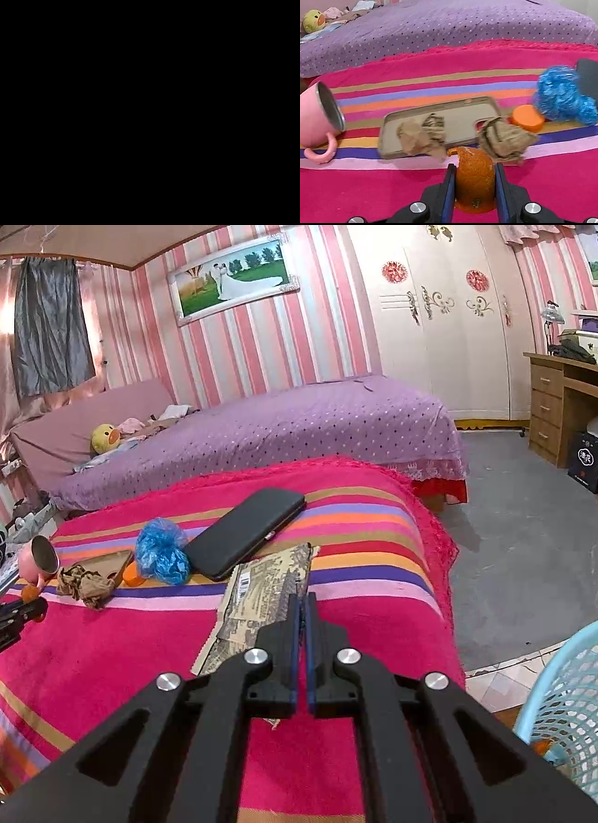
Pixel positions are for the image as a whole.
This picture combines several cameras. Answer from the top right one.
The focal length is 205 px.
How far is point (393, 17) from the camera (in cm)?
113.2
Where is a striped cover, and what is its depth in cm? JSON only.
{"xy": [342, 206], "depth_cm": 15.4}
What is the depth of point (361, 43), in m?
0.839
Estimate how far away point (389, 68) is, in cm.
34.4
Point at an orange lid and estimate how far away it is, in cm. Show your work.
Position in the image: (527, 123)
Edge pixels: (513, 109), (544, 125)
Apparent size = √((544 - 513)² + (125 - 109)²) = 35 px
Physical size ≈ 4.1 cm
Distance from the camera = focal length · physical size / apparent size = 205 · 4.1 / 35 = 24.0 cm
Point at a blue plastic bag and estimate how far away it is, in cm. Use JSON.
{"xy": [563, 98], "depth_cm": 21.3}
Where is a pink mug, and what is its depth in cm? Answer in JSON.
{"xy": [314, 121], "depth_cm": 18.6}
